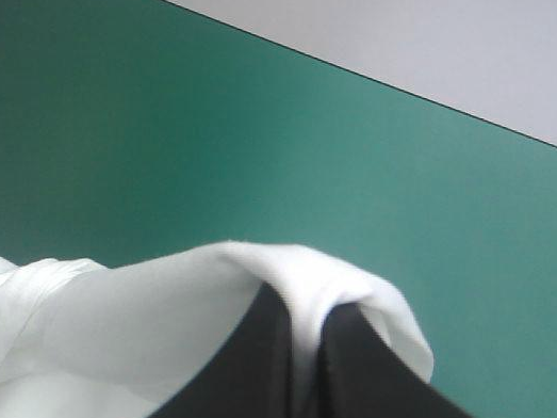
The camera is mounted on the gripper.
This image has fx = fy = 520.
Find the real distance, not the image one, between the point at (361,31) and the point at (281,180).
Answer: 17.2 cm
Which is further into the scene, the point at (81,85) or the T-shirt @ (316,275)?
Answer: the point at (81,85)
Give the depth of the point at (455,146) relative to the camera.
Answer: 40.5 cm
